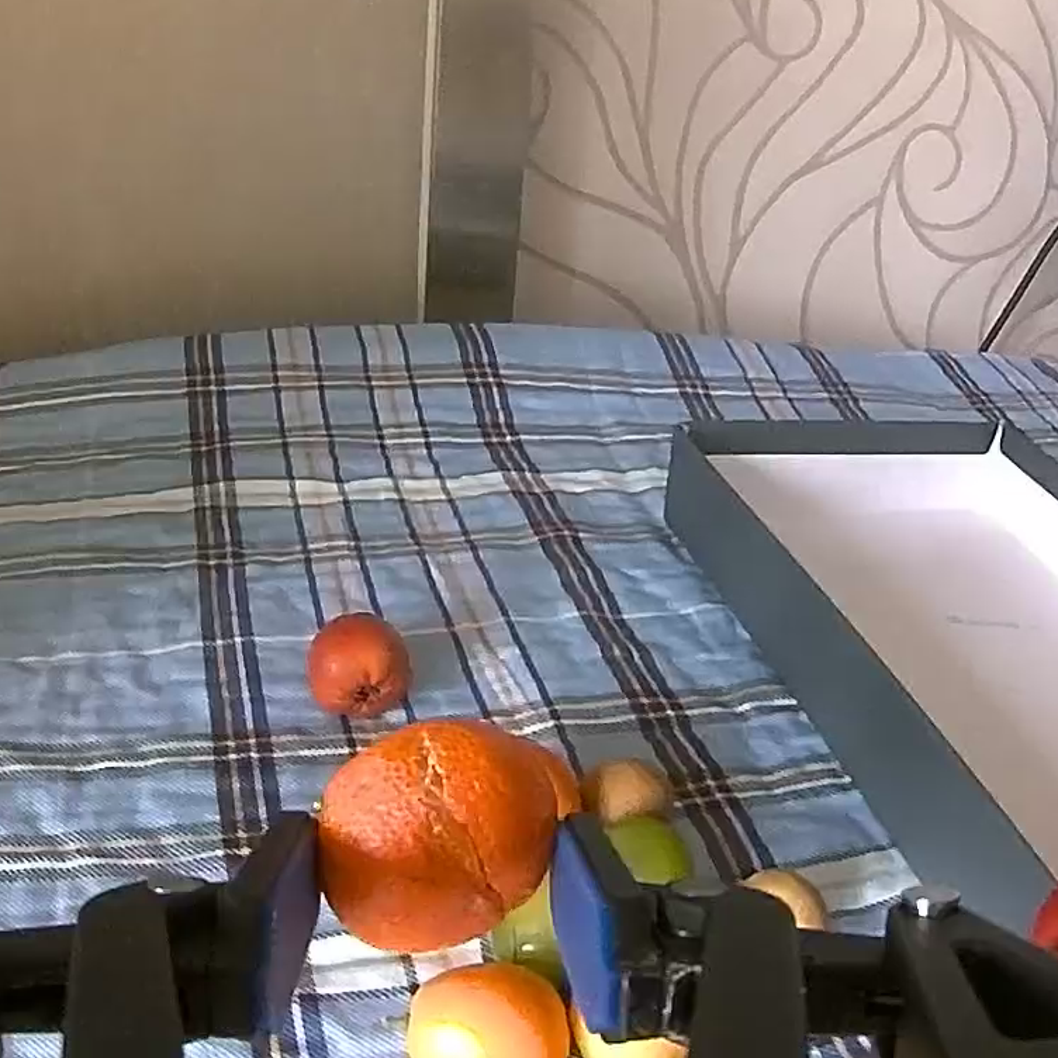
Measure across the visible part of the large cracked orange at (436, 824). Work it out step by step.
Real size ≈ 3.3 cm
Endpoints: (426, 721), (449, 944)
Size in the image = √((449 - 426)² + (944 - 721)²) = 224 px
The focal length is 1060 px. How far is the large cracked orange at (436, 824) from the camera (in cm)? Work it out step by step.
Depth = focal length × real size / size in the image = 1060 × 3.3 / 224 = 15.6 cm
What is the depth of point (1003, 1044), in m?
0.065
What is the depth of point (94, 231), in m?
0.539
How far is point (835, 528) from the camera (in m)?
0.407
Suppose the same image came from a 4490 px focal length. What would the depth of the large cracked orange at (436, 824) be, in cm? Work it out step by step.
Depth = focal length × real size / size in the image = 4490 × 3.3 / 224 = 66.1 cm
